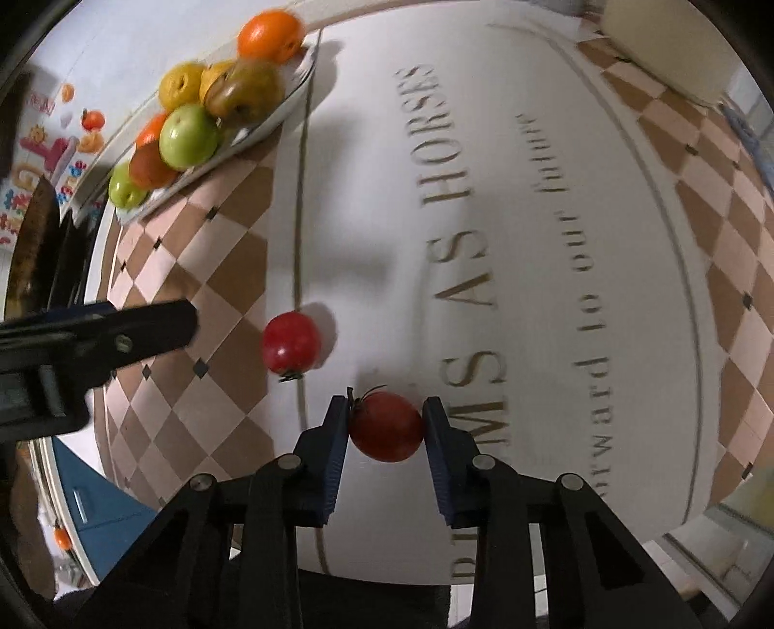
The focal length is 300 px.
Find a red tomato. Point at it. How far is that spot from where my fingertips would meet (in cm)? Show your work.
Where the fingertips would meet: at (388, 411), depth: about 12.9 cm
Red tomato: at (291, 335), depth: about 13.3 cm
Forward = object depth - fingertip depth = 13.3 - 12.9 = 0.4 cm
Right of the fingertips: about -4.5 cm
Down from the fingertips: about -3.4 cm
Total distance = sqrt(forward^2 + right^2 + down^2) = sqrt(0.4^2 + (-4.5)^2 + (-3.4)^2) = 5.7 cm
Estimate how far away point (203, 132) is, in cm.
16.0
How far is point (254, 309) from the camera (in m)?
0.17
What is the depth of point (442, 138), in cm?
15.1
